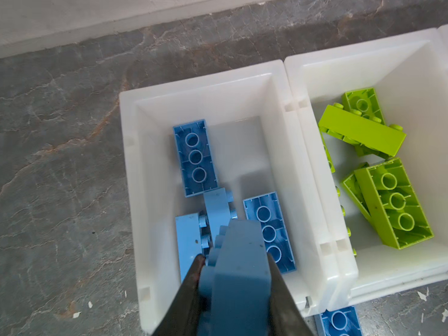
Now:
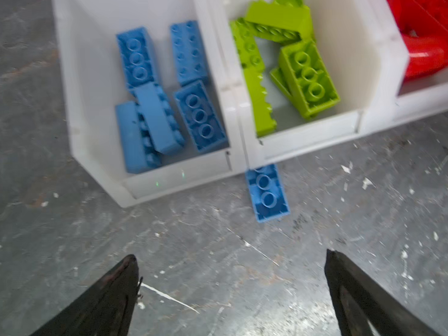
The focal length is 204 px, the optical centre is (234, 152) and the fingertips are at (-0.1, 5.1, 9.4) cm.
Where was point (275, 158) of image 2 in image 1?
[358, 300]
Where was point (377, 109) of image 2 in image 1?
out of view
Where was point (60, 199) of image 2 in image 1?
[94, 310]
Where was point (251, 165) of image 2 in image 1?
[331, 308]
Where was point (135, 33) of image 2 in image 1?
[195, 125]
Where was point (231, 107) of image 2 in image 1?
[335, 274]
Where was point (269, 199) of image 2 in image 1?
out of view
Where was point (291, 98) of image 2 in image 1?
[366, 213]
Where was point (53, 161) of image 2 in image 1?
[89, 262]
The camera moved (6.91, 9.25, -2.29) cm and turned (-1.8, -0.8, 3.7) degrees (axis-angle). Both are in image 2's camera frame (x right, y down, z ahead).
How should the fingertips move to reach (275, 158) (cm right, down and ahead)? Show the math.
Match in image 1: (358, 300)
Lens distortion: small
With the camera's turn undone = (358, 300) rotated by (1.8, 0.8, -3.7) degrees = (368, 283)
Shift in y = 283 − 158 = 125 px
Pixels from centre = 283 − 152 = 131 px
Depth = (focal length × move down − pixels from centre × move ahead) ÷ shift = (204 × 9.25 − 131 × (-2.29)) ÷ 125 = (1887 − (-299.99)) ÷ 125 = 2186.99 ÷ 125 = 17.5 cm
Right of the camera = (x − centre x) × depth ÷ focal length = (275 − 234) × 17.5 ÷ 204 = 3.5 cm
Down from the camera = (y − centre y) × depth ÷ focal length = (158 − 152) × 17.5 ÷ 204 = 0.5 cm
From the fingertips = (right, down, depth) − fingertips = (3.5, 0.5, 17.5) − (-0.1, 5.1, 9.4) = (3.6, -4.6, 8.1) cm
Between the fingers? no
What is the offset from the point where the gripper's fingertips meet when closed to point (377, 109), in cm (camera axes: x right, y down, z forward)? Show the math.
Match in image 1: out of view, so can't triangulate
Depth by eye ≈ 17.2 cm
Right of the camera ≈ 12.1 cm
Down from the camera ≈ -3.4 cm
From the fingertips = (right, down, depth) − fingertips = (12.1, -3.4, 17.2) − (-0.1, 5.1, 9.4) = (12.2, -8.5, 7.8) cm
Between the fingers? no
